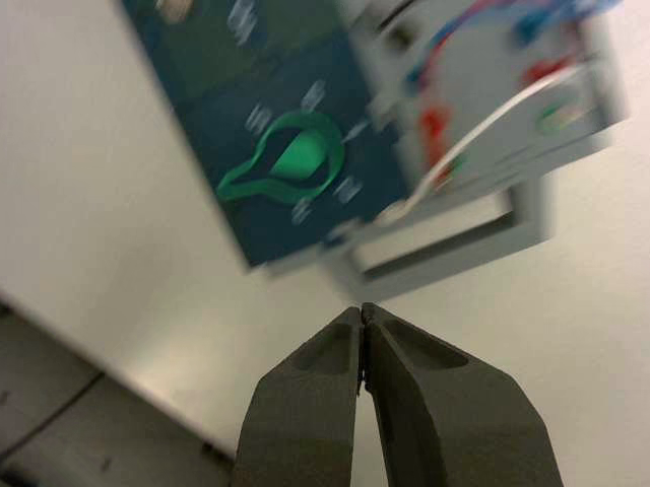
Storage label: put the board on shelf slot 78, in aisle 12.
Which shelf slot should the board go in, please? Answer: Slot 78.
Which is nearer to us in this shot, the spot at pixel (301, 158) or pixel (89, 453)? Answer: spot at pixel (301, 158)
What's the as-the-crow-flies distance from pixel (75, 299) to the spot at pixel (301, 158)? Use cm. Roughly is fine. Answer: 28
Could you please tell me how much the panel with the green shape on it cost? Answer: I'm sorry, but I can't tell its price from a photo.
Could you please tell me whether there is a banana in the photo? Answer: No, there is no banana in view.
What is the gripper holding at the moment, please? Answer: Nothing.
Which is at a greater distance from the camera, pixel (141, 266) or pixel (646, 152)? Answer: pixel (141, 266)
